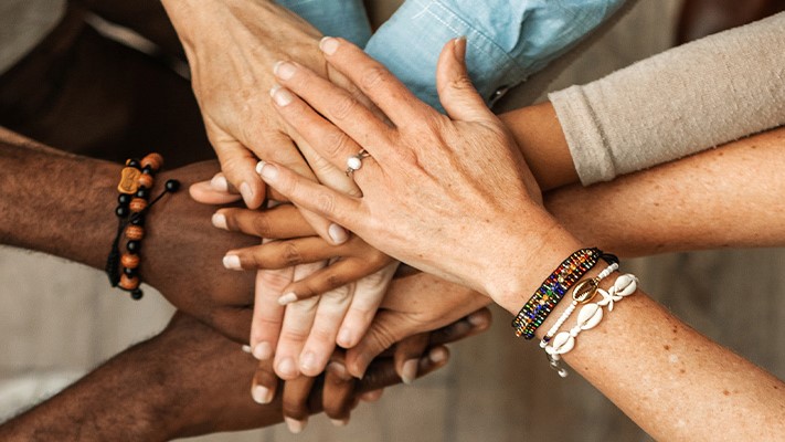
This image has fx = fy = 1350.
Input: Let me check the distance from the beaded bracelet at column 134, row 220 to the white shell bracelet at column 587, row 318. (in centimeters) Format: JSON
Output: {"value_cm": 27.6}
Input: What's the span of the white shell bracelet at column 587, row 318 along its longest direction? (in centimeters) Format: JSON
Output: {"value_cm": 6.0}
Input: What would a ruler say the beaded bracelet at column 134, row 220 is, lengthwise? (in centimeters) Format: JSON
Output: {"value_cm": 7.9}
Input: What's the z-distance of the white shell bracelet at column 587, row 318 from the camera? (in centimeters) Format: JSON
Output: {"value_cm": 66.9}
